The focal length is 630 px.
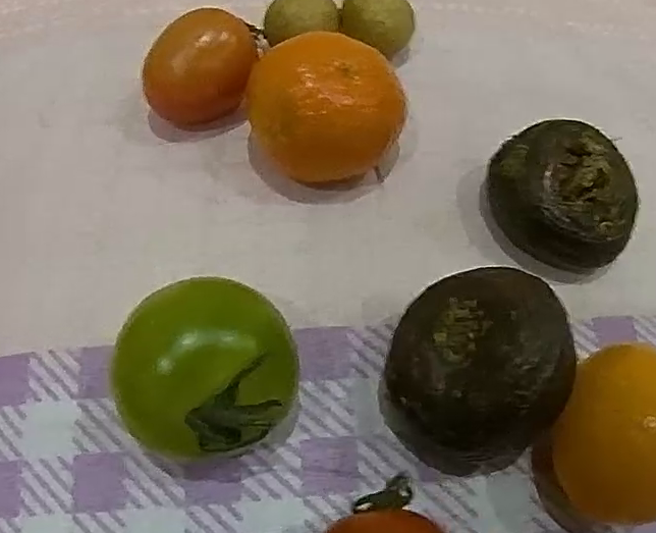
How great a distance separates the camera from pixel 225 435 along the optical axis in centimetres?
11.2

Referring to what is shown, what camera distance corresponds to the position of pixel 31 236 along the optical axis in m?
0.161

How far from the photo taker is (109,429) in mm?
134

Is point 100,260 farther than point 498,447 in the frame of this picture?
Yes

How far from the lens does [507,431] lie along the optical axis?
0.387 feet

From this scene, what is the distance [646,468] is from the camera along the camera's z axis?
0.353 feet

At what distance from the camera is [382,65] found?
159 millimetres

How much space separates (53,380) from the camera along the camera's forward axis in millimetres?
139

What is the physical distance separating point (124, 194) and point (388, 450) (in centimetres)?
9.9

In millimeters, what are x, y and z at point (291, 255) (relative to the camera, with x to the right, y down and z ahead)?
(-9, -3, 161)

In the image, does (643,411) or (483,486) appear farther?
(483,486)

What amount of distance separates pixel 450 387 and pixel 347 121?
70mm

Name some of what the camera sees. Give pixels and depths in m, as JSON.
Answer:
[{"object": "mandarin", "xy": [326, 107], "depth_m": 0.151}, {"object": "green tomato", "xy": [206, 394], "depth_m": 0.109}, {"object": "smooth orange fruit", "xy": [629, 435], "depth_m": 0.109}, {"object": "dark mangosteen", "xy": [479, 369], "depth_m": 0.120}, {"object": "orange-red tomato", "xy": [201, 66], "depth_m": 0.163}]

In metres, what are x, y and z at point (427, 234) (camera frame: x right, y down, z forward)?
(0.026, -0.009, 0.167)

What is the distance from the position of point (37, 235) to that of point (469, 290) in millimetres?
115

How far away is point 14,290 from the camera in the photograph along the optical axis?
0.152 meters

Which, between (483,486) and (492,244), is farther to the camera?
(492,244)

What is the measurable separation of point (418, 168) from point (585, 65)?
8.9 centimetres
